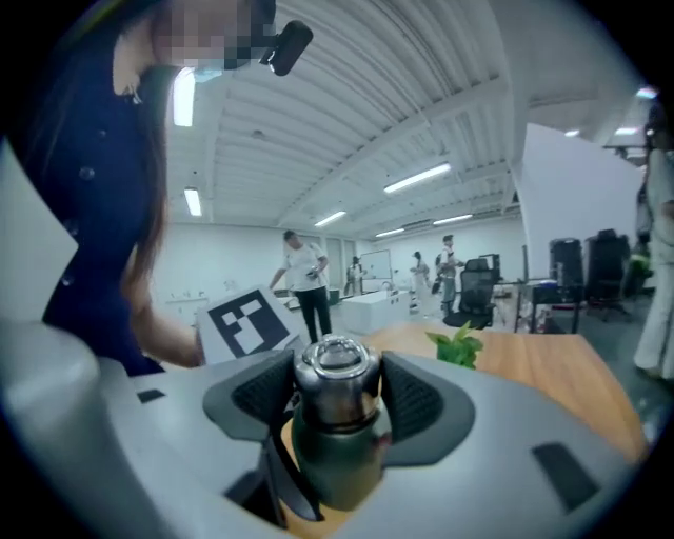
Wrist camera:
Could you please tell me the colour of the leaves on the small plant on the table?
Bright green
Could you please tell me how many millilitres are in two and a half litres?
2,500 millilitres
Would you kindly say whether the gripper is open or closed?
The gripper is closed around a container with a metal top.
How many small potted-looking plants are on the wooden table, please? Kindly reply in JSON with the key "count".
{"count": 1}
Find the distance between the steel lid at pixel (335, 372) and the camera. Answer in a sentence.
The camera is separated from the steel lid at pixel (335, 372) by 0.3 ft.
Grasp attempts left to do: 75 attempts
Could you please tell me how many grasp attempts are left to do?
There are 75 grasp attempts left to do.
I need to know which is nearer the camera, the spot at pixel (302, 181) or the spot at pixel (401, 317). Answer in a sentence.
Of the two, the spot at pixel (302, 181) and the spot at pixel (401, 317), the one nearest the camera is the spot at pixel (302, 181).
